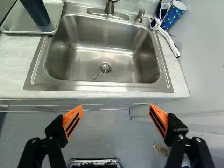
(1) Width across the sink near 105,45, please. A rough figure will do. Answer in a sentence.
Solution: I'd say 623mm.
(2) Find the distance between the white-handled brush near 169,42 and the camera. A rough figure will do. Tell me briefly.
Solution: Somewhere near 505mm.
